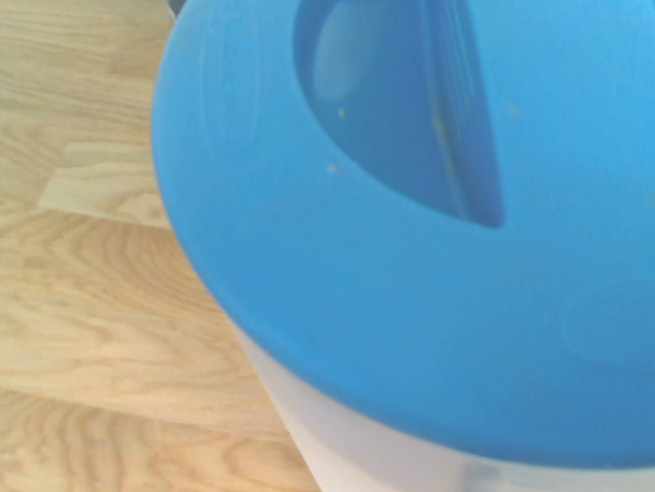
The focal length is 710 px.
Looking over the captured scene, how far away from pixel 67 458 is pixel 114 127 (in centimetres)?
18.4

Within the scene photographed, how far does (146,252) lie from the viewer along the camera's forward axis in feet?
1.23

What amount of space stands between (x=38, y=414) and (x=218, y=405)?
8.3 centimetres

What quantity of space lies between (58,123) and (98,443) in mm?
188

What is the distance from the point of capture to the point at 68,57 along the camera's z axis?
1.456 feet

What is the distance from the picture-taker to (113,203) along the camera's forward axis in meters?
0.39

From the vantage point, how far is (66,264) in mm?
375

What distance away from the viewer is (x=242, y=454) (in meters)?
0.34

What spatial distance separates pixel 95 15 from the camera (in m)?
0.46

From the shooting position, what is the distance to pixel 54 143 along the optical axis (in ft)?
1.35

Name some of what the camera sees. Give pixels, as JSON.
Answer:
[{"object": "blue lid", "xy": [432, 261]}]

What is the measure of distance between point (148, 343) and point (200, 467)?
0.07m

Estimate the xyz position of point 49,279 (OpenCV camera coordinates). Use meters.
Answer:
(-0.142, 0.017, 0.371)

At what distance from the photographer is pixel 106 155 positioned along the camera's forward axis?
1.333 feet

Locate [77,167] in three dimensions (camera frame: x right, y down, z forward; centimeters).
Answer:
(-14.0, -4.4, 40.3)
